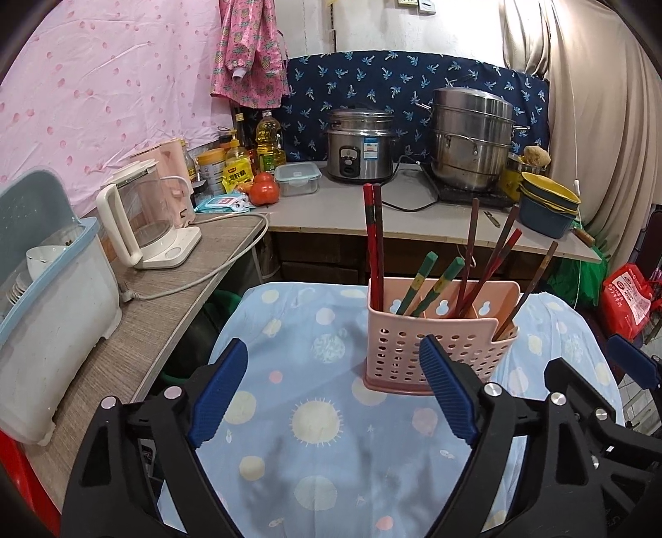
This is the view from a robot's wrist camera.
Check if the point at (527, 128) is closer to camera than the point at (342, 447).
No
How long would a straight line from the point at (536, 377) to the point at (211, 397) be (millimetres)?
428 mm
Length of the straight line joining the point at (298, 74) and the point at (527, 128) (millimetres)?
909 mm
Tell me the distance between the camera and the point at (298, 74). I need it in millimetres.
849 mm
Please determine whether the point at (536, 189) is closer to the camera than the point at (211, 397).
No
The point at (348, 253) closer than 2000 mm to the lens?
Yes
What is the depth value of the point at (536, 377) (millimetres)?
271 mm
